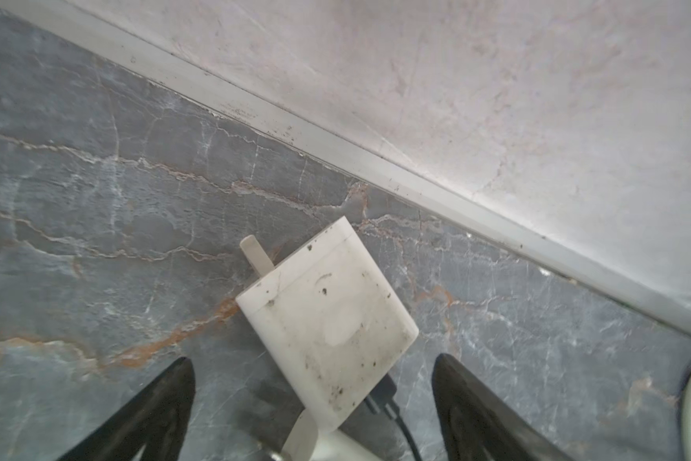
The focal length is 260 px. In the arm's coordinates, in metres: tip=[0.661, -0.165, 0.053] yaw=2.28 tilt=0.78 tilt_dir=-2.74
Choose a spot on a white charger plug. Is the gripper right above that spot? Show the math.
White charger plug: pixel (330, 323)
Going straight down, the gripper lands at: (313, 375)
Error right in the image ≈ 0.006 m
Error up in the image ≈ 0.016 m
Image right, in the arm's axes = (cos(yaw), sin(yaw)) = (cos(2.28), sin(2.28)) = (-0.651, 0.759)
Image up, in the arm's axes = (-sin(yaw), cos(yaw)) = (-0.759, -0.651)
Move = error right × image right + error up × image up = 0.006 × (-0.651, 0.759) + 0.016 × (-0.759, -0.651) = (-0.016, -0.006) m
Target = tip + move = (0.661, -0.165) + (-0.016, -0.006) = (0.645, -0.171) m
Distance to move = √((-0.016)² + (-0.006)²) = 0.017 m
Lined up (within 0.02 m)? 0.017 < 0.02, so yes
